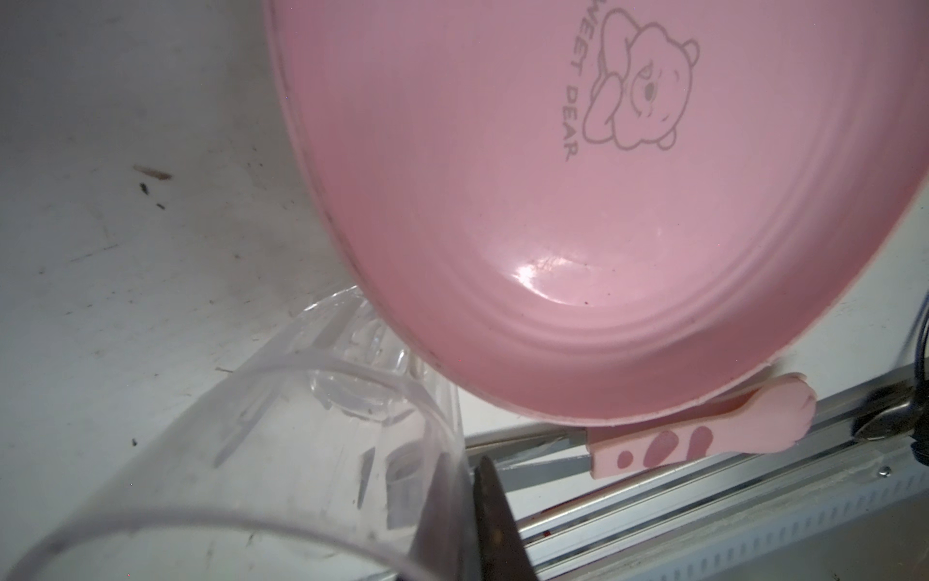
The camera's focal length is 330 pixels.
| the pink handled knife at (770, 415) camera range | 17 cm. |
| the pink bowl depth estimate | 11 cm. |
